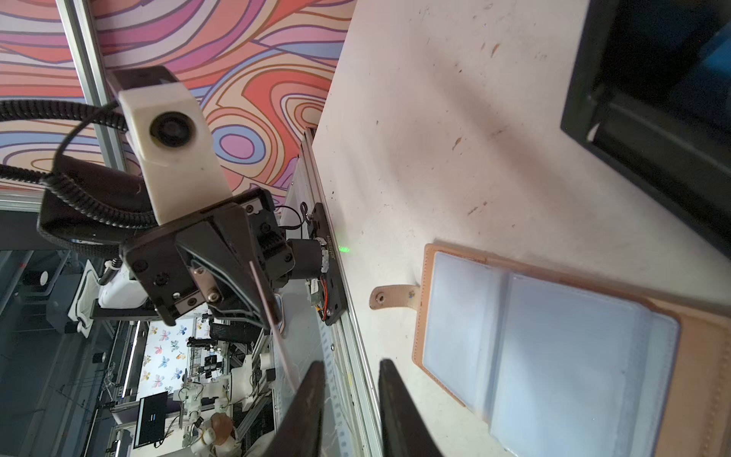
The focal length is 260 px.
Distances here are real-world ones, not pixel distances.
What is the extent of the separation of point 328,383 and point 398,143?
13.86 inches

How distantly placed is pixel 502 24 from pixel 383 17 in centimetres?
19.2

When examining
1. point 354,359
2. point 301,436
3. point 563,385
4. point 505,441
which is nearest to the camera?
point 301,436

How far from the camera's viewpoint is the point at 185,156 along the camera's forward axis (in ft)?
0.470

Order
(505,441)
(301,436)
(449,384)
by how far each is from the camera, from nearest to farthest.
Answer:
(301,436)
(505,441)
(449,384)

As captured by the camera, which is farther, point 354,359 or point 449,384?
point 354,359

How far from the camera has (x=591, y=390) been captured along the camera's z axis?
12.2 cm

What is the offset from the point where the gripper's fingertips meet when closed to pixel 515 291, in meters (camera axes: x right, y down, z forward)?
(0.100, -0.015, 0.060)

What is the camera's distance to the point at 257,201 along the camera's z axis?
204mm

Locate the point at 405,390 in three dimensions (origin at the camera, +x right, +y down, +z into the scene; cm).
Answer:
(1.6, 4.6, 7.6)

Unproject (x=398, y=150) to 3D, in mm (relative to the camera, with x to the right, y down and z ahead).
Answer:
(51, -80, 283)

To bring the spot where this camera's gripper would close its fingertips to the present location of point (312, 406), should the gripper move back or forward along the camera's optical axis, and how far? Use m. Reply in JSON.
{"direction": "back", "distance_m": 0.023}

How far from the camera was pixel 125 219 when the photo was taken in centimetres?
17.3

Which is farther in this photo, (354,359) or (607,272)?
(354,359)

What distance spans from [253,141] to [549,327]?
23.99 inches

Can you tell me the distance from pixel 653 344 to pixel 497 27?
0.199 metres

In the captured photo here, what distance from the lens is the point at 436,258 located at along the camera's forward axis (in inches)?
8.42

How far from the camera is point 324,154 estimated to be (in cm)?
48.7

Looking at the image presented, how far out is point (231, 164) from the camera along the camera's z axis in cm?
62.3

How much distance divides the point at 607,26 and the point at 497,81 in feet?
0.369

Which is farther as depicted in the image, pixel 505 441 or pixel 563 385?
pixel 505 441

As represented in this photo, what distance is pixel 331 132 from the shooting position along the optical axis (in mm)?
462

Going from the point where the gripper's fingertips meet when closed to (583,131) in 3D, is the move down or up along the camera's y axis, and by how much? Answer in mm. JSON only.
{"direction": "up", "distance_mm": 89}

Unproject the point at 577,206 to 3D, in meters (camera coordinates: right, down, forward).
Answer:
(0.123, -0.011, 0.138)

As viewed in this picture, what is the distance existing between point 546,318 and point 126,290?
45.2 centimetres

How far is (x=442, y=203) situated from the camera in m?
0.222

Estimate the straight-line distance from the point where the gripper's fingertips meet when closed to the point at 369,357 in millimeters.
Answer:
240
